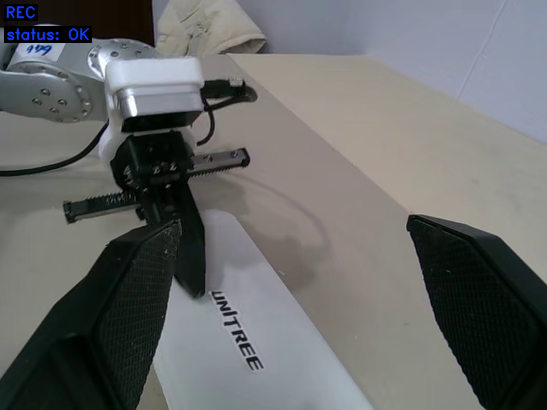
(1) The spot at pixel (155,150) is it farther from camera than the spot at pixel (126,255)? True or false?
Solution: True.
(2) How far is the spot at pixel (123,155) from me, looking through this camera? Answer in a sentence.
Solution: The distance from the camera to the spot at pixel (123,155) is 0.209 metres.
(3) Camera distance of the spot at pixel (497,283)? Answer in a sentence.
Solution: The distance between the lens and the spot at pixel (497,283) is 0.064 metres.
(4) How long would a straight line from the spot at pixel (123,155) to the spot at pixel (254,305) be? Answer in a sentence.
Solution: The distance of the spot at pixel (123,155) from the spot at pixel (254,305) is about 0.126 metres.
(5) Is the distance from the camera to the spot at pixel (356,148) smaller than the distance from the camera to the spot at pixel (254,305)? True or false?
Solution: False.
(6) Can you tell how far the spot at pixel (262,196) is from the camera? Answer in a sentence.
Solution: The camera is separated from the spot at pixel (262,196) by 0.332 metres.
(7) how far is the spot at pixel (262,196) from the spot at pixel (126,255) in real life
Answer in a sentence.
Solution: Measured point to point, the spot at pixel (126,255) and the spot at pixel (262,196) are 0.264 metres apart.
